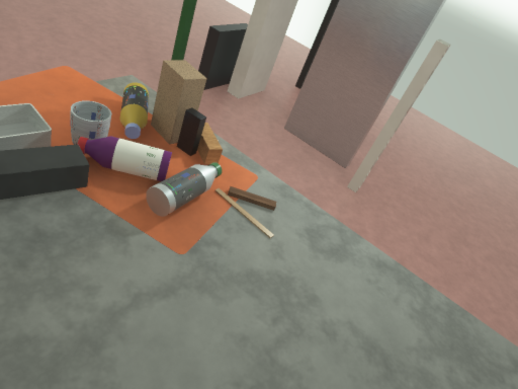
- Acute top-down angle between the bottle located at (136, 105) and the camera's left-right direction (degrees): 79 degrees
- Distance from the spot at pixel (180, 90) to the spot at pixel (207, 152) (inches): 5 inches
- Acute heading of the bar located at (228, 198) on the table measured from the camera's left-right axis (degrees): 39 degrees
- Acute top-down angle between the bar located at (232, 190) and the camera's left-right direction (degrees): 6 degrees
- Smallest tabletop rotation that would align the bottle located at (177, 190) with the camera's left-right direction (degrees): 57 degrees
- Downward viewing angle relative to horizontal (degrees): 36 degrees
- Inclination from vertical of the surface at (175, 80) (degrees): 1 degree
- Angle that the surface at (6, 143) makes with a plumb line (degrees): 0 degrees
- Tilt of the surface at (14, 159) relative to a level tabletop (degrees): 0 degrees
